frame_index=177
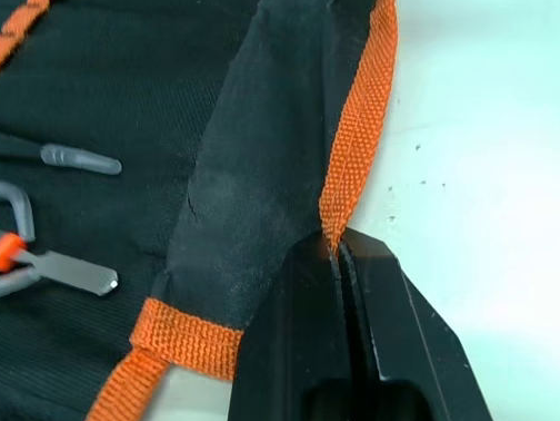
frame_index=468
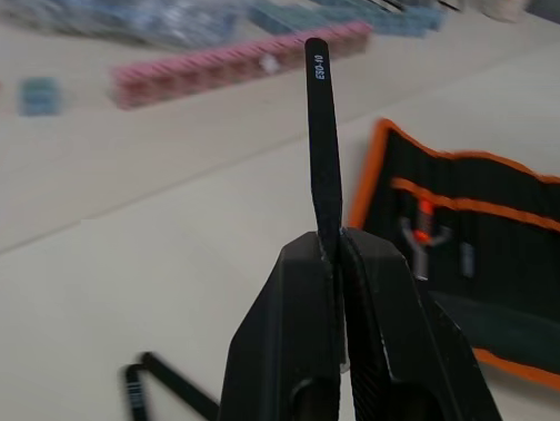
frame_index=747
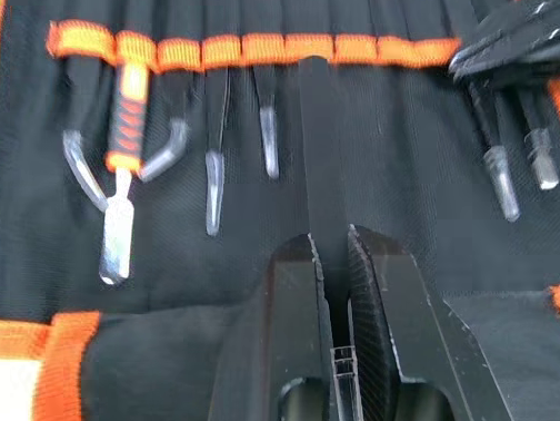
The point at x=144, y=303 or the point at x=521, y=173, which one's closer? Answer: Between the point at x=521, y=173 and the point at x=144, y=303, the one more in the foreground is the point at x=144, y=303.
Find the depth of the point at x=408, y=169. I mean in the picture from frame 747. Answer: The z-distance from the camera to the point at x=408, y=169 is 5.5 in.
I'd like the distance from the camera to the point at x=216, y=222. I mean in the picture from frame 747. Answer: Seen from the camera, the point at x=216, y=222 lies at a depth of 5.1 in.
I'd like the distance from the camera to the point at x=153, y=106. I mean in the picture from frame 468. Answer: The range from the camera to the point at x=153, y=106 is 15.2 in.
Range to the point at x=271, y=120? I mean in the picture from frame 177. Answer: The camera's distance to the point at x=271, y=120 comes out to 4.5 in.
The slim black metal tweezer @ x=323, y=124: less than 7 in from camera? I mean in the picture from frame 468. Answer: Yes
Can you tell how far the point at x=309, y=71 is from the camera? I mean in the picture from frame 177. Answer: The depth of the point at x=309, y=71 is 4.7 in.
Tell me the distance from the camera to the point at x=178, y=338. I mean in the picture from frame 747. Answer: The estimated depth of the point at x=178, y=338 from the camera is 4.6 in.
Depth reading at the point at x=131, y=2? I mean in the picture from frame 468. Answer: The scene depth at the point at x=131, y=2 is 17.8 in.
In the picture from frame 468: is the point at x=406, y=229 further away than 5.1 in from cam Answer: Yes
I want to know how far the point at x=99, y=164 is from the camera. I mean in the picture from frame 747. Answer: The depth of the point at x=99, y=164 is 5.3 in.
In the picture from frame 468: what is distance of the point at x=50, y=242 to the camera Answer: The depth of the point at x=50, y=242 is 10.2 in.
